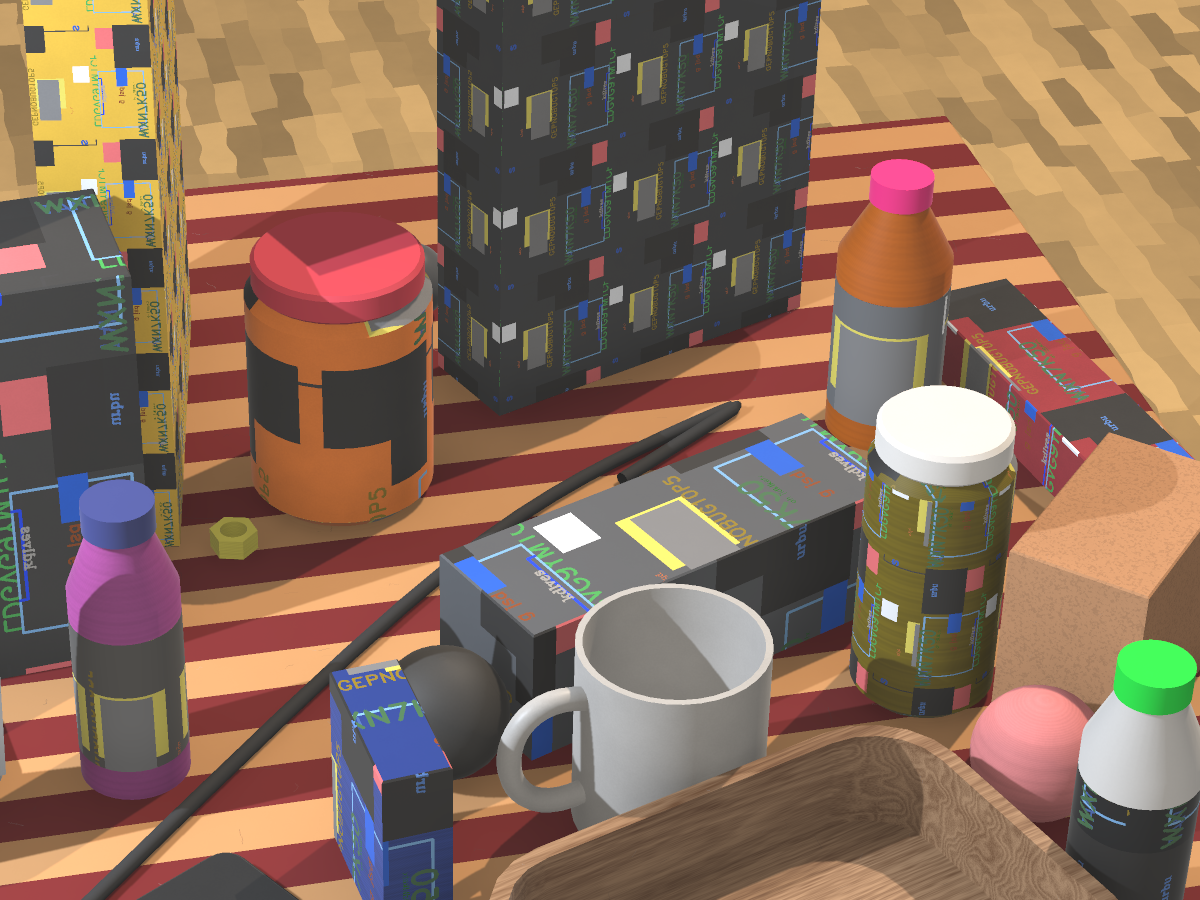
further back: the point at (834, 16) or the ball at (1031, 748) ... point at (834, 16)
the point at (753, 733) z-depth (m) ... 1.28
camera-to-point at (416, 171) distance (m) ... 1.77
